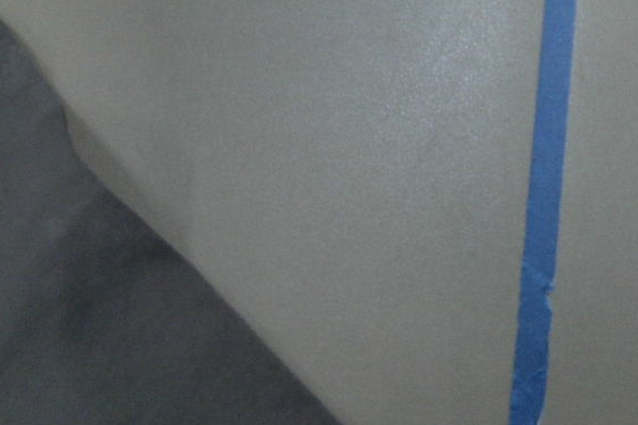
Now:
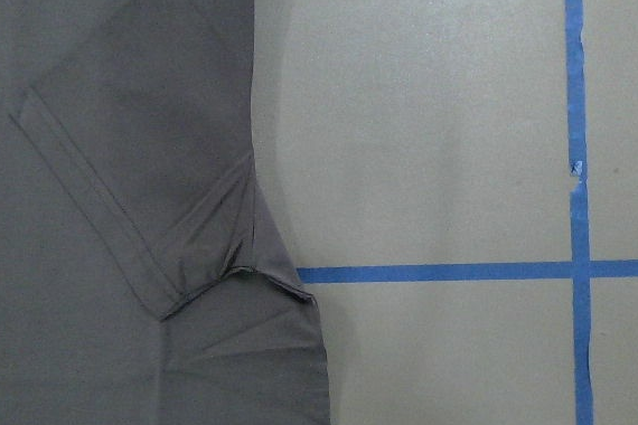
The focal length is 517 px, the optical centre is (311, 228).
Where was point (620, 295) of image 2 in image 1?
out of view
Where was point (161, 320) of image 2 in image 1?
out of view
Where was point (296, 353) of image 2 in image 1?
out of view
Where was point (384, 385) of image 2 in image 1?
out of view
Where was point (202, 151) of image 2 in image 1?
out of view
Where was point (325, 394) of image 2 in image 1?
out of view
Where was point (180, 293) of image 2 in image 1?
out of view
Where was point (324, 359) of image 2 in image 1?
out of view
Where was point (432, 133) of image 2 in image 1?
out of view
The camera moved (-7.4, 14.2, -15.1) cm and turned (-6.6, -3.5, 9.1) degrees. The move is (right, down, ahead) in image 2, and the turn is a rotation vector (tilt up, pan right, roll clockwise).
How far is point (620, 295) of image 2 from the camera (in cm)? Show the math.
Match in image 1: out of view, so can't triangulate
Depth ≈ 29.9 cm
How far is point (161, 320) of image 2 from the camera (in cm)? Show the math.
Match in image 1: out of view, so can't triangulate
Depth ≈ 32.6 cm
